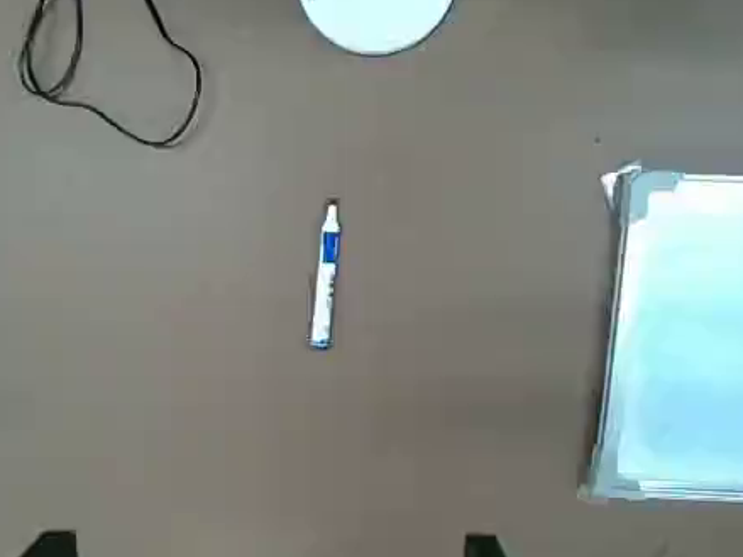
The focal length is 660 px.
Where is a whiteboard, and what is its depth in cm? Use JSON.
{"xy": [740, 339], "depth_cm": 58.2}
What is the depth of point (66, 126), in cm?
59.5
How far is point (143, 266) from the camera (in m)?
0.61
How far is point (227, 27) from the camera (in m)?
0.58
